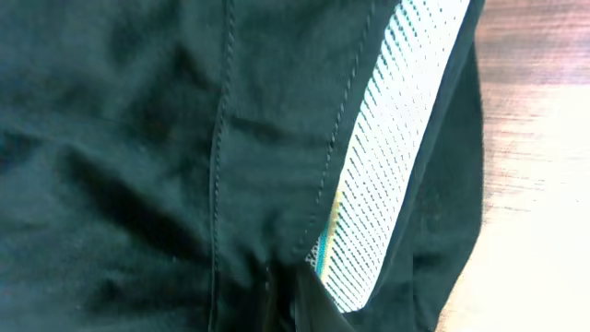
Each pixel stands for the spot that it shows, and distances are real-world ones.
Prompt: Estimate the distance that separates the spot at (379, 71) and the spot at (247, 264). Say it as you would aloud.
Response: eight centimetres

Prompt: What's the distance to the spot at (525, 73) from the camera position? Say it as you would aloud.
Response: ten centimetres

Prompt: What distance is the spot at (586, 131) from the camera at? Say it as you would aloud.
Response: nine centimetres

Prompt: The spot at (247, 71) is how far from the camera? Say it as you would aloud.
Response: ten centimetres

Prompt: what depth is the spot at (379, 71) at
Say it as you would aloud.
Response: ten centimetres

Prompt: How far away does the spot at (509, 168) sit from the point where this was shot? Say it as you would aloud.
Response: ten centimetres

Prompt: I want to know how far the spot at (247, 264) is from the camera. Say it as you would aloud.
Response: twelve centimetres

